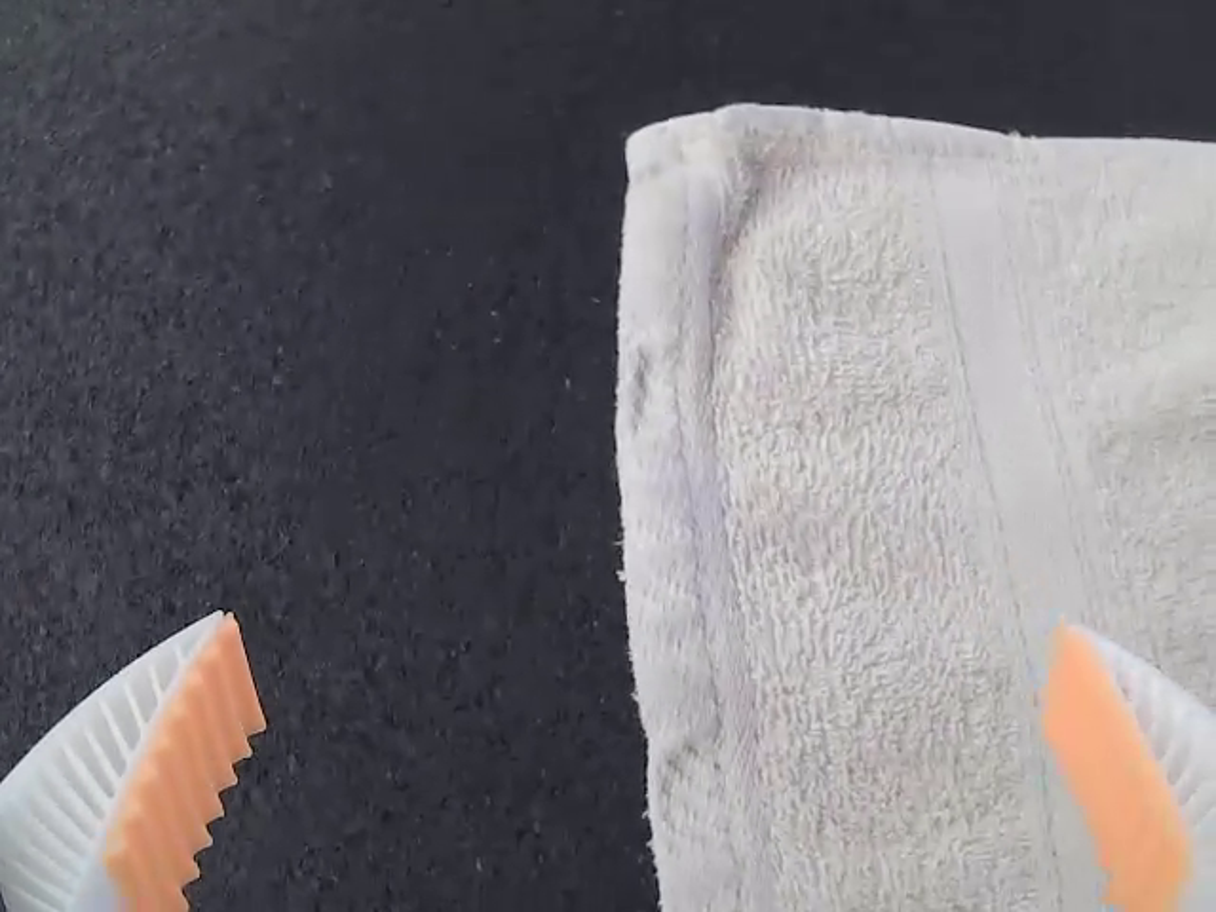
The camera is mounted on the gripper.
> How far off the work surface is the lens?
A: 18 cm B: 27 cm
A: 18 cm
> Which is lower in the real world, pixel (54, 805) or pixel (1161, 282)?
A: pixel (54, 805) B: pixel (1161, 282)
B: pixel (1161, 282)
